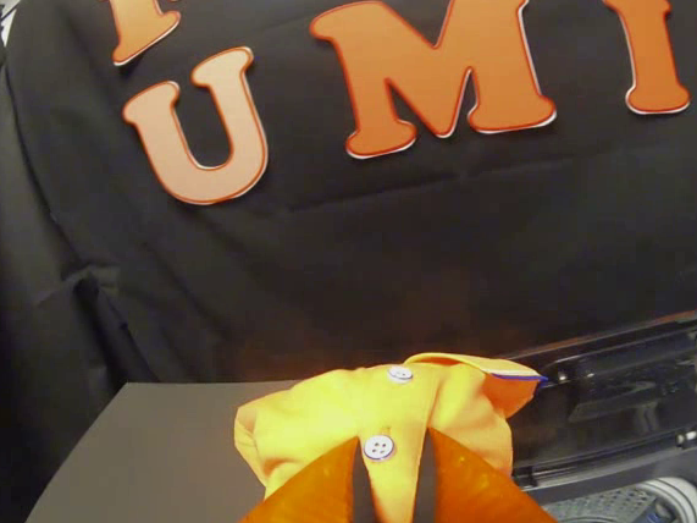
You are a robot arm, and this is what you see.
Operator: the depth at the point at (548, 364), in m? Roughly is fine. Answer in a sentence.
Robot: Relative to the camera, the point at (548, 364) sits at a depth of 0.34 m.
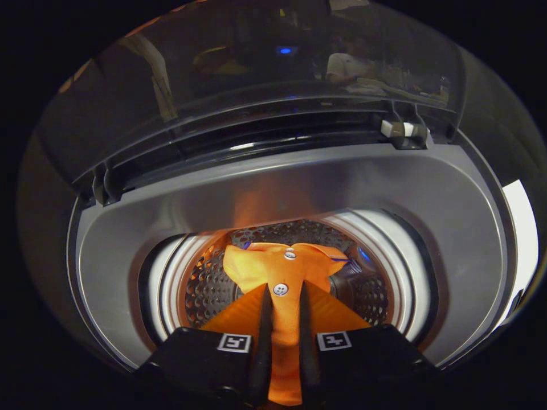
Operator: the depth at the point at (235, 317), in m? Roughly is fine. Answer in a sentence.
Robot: Relative to the camera, the point at (235, 317) sits at a depth of 0.09 m.
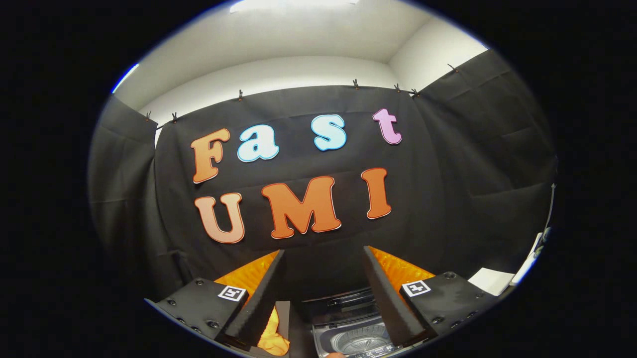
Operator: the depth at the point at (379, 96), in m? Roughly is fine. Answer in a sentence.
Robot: Relative to the camera, the point at (379, 96) sits at a depth of 1.08 m.
